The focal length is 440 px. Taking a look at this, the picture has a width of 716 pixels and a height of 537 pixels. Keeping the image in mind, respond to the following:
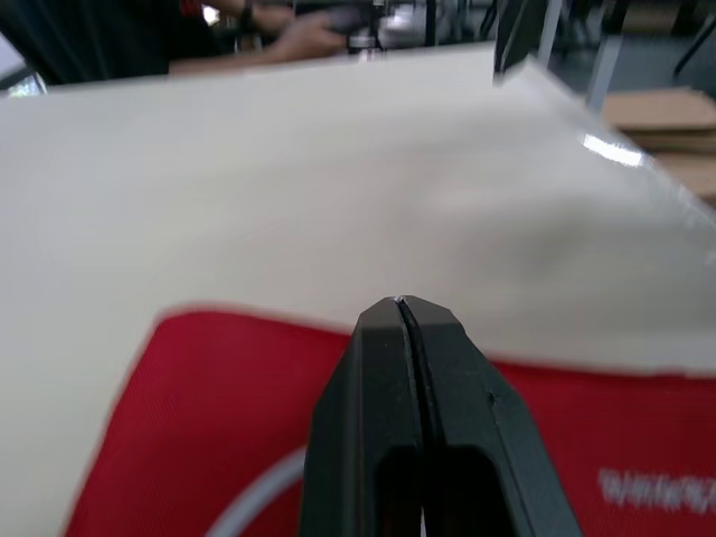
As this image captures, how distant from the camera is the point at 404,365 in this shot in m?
0.07

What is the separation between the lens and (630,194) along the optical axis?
0.951ft

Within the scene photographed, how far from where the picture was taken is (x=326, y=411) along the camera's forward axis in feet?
0.21

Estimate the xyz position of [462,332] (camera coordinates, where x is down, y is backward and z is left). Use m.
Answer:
(0.011, -0.075, -0.017)

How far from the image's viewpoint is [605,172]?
31.3 centimetres

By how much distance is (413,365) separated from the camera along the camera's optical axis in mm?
69

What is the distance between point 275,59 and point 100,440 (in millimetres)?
873

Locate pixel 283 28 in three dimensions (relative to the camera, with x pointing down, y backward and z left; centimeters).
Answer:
(-53.8, -96.5, 17.3)

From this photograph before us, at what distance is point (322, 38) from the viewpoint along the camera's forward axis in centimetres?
88.4

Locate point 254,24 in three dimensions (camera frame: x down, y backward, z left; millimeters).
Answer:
(-550, -967, 238)

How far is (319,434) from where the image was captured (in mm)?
62

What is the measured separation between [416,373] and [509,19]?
6.61 inches

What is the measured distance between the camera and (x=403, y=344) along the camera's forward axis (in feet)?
0.24

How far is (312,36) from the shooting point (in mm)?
878
